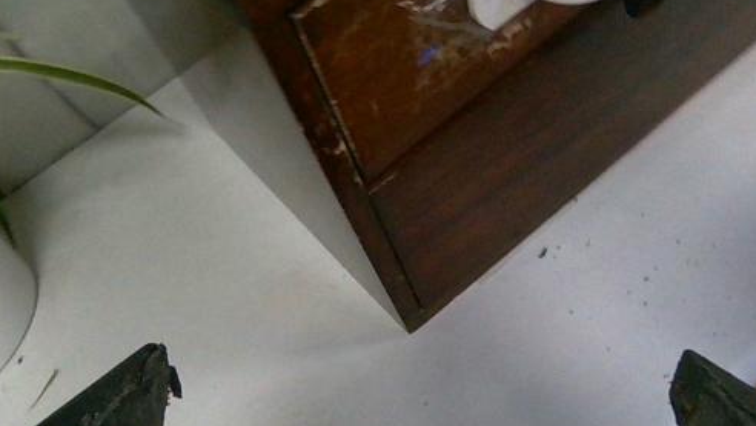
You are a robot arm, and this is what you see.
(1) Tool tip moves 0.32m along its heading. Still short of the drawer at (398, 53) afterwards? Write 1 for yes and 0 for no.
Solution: 0
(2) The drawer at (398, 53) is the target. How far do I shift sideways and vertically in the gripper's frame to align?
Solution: 0.004m to the right / 0.022m up
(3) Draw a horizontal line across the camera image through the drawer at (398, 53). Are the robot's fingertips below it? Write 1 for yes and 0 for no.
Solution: 1
